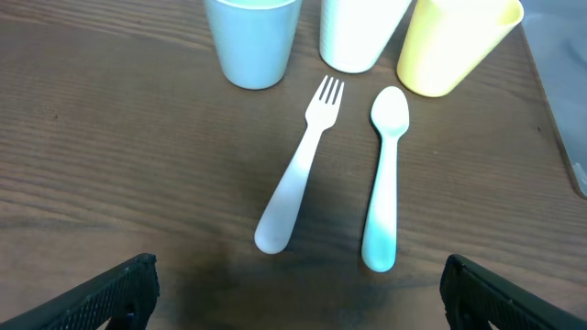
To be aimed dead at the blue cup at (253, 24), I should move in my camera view up.
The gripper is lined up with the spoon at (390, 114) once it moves 8.1cm right and 0.0cm up.
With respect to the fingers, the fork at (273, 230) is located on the left.
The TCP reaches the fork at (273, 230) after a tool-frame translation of 1.3cm left, 5.1cm down and 8.5cm forward.
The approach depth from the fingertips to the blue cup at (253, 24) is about 14.7cm.
